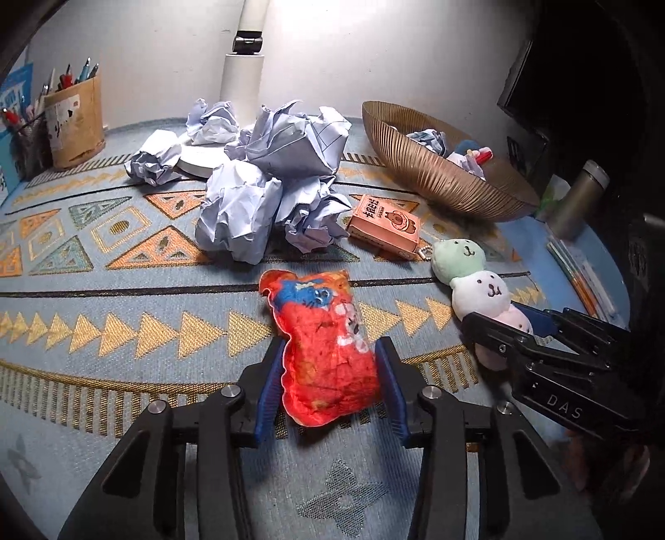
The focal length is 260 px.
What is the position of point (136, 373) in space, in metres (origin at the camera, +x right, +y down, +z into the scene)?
(-0.100, 0.050, 0.097)

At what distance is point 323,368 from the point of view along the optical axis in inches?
4.16

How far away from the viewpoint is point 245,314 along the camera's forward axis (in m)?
0.138

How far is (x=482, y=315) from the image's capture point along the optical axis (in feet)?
0.471

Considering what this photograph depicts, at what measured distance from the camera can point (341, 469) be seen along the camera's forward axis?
9.5 cm

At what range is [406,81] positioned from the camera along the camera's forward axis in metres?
0.304

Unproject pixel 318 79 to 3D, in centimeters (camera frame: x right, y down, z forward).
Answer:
(-1.6, -28.6, 28.7)

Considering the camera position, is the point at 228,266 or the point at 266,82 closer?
the point at 228,266

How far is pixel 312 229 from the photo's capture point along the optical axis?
5.88 inches

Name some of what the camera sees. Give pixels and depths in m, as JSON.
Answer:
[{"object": "counter", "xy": [125, 374], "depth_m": 0.094}, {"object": "snack bag", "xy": [324, 349], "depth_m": 0.111}]

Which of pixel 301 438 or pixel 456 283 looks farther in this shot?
pixel 456 283

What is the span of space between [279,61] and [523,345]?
0.403 m

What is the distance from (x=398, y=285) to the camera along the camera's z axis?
0.587ft

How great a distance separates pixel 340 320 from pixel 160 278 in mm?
115

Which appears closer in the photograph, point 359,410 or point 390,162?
point 359,410

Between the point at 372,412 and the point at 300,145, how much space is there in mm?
149

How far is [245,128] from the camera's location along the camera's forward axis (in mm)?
166

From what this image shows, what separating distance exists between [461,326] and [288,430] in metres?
0.129
